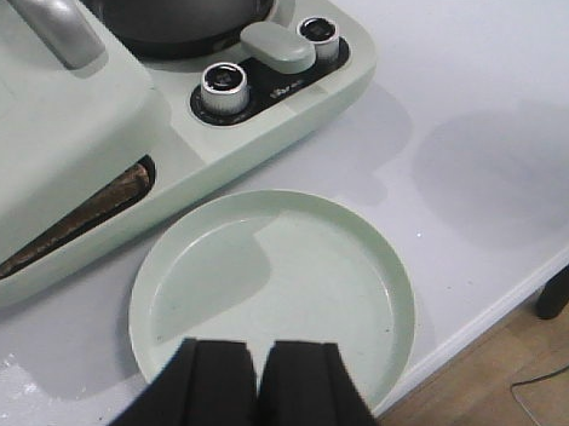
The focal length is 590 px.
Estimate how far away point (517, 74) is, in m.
0.52
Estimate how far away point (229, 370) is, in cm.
10.3
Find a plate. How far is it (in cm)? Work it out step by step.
Pixel: (258, 269)
Opposite edges: (136, 276), (413, 309)
Span in the image = √((413 - 136)² + (309 - 276)²) = 279 px
Real span ≈ 18.2 cm
Distance = focal length · real span / span in the image = 590 · 18.2 / 279 = 38.5 cm
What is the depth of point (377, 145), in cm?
47.9
